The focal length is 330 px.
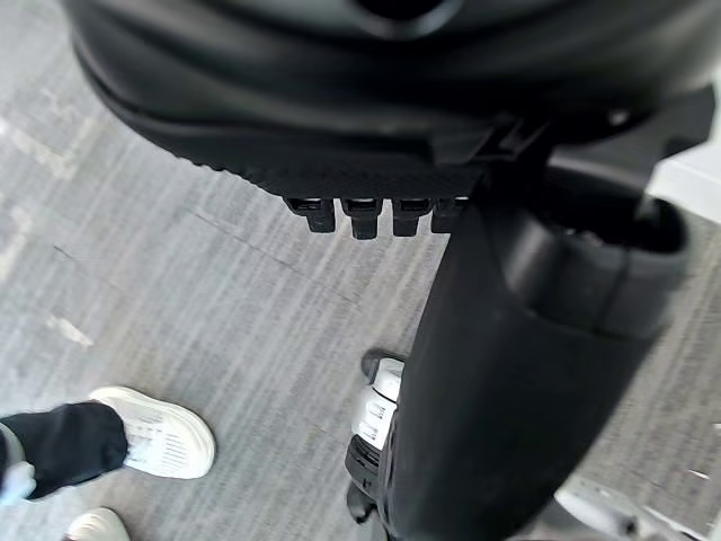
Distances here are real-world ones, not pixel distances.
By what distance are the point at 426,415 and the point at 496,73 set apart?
5.5 cm

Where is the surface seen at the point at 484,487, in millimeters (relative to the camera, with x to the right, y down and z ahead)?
(19, 36, 61)

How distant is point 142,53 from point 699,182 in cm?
69.2

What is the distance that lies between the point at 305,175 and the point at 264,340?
627mm

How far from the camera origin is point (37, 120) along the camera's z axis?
818 mm

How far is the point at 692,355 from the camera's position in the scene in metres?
0.534

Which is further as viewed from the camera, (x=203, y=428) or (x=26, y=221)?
(x=26, y=221)

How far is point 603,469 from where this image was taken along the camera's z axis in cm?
52.7

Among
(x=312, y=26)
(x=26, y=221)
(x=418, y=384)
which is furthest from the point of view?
(x=26, y=221)

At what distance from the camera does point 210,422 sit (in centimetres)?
63.2

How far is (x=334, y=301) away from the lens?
25.02 inches

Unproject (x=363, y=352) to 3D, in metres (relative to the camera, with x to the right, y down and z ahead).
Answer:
(-0.026, 0.115, 0.614)

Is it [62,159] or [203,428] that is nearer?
[203,428]

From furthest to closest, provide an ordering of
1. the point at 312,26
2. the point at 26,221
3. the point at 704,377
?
the point at 26,221 > the point at 704,377 > the point at 312,26

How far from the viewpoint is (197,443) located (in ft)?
2.032

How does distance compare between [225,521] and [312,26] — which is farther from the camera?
[225,521]

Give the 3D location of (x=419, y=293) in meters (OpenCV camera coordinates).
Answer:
(0.077, 0.008, 0.614)

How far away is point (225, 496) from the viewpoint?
0.605m

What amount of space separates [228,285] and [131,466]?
37.2 centimetres

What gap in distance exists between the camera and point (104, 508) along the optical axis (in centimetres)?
63.1

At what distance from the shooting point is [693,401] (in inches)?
20.60

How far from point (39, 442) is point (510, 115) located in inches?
26.55

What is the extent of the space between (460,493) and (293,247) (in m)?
0.638
